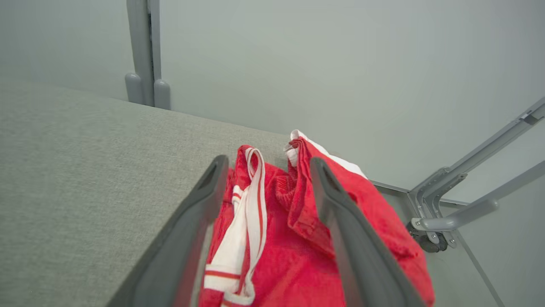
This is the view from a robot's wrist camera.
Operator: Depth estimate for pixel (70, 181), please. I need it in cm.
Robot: 18.3 cm
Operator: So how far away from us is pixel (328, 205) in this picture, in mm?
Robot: 80 mm
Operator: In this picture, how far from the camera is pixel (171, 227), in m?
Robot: 0.067 m
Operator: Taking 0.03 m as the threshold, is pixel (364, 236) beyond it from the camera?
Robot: yes
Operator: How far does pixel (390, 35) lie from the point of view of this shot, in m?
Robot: 0.476 m
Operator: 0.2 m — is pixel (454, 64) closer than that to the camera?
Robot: no
